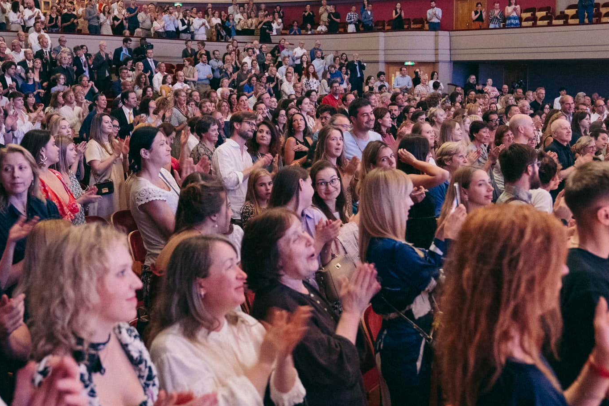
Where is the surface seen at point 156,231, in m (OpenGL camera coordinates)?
(-0.79, -0.15, -3.80)

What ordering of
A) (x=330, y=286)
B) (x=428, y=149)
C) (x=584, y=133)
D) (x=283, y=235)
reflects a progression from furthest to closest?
(x=584, y=133) → (x=428, y=149) → (x=330, y=286) → (x=283, y=235)

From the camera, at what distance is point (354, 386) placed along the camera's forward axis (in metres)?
2.56

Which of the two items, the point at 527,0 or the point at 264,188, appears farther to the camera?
the point at 527,0

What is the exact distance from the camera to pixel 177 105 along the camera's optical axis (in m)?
9.79

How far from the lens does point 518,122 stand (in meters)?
6.17

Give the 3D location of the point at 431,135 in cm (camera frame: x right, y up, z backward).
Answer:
(116, 62, -670)

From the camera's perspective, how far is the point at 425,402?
9.88 feet

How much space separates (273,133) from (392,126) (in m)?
2.80

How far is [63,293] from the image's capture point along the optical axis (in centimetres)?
178

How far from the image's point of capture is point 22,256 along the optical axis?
325 cm

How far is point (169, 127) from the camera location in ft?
20.0

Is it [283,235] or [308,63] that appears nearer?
[283,235]

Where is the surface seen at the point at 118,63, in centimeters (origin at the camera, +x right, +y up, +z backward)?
(-376, 282, -1429)

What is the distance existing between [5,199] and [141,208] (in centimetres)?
73

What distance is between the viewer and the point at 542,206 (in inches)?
181

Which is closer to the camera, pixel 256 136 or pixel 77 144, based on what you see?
pixel 256 136

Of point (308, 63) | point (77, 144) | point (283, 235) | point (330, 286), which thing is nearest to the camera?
point (283, 235)

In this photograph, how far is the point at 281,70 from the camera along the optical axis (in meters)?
15.1

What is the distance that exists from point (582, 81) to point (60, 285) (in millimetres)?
20972

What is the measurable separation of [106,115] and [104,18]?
40.3ft

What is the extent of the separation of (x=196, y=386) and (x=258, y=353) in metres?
0.26

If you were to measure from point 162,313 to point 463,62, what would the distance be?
67.3ft
